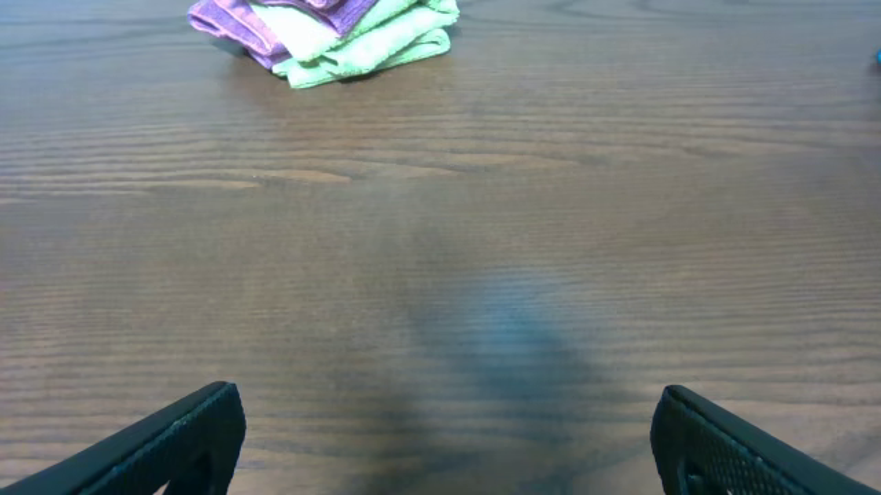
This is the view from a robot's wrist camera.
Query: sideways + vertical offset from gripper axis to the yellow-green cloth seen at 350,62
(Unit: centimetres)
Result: You'd move 8 centimetres left and 5 centimetres up.
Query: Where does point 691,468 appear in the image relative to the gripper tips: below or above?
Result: Point 691,468 appears below the gripper tips in the image.
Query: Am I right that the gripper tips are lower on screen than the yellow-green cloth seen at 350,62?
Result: Yes.
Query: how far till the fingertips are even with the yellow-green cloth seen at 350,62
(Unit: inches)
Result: 13 inches ahead.
